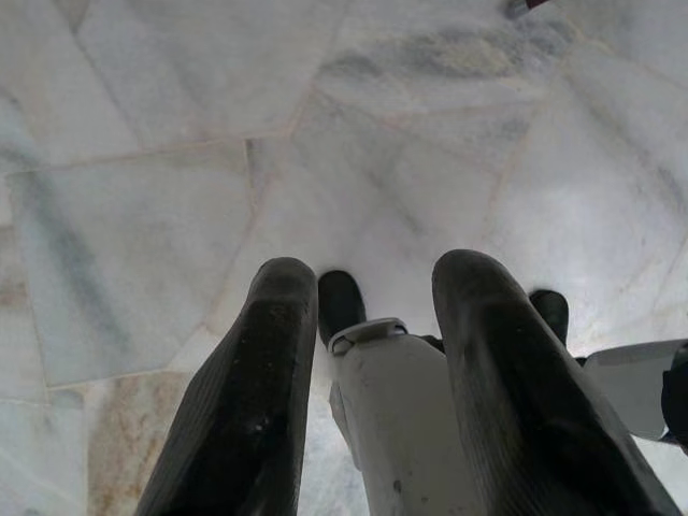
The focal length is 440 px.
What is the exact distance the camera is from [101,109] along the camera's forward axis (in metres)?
0.622

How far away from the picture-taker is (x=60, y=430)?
0.631 metres

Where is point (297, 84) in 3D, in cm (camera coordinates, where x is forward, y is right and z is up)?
(63.2, -7.2, 25.0)

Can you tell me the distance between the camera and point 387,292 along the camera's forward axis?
64.9cm

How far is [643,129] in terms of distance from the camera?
66.9cm

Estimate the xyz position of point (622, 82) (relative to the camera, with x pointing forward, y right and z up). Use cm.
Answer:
(66.4, 42.2, 26.8)

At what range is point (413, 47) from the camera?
64.1cm

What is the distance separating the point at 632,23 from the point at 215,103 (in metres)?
0.640

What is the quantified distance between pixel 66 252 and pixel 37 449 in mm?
290

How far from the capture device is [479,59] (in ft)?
2.123

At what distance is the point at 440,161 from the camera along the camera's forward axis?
2.125 ft

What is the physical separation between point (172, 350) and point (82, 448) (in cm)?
19.4

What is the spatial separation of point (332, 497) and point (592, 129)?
2.234ft

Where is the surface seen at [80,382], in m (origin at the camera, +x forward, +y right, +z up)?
(0.631, -0.388, -0.182)

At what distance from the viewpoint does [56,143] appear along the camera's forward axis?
2.038 feet

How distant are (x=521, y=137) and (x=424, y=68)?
0.179m

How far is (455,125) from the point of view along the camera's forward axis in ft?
2.124

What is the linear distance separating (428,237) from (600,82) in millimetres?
356
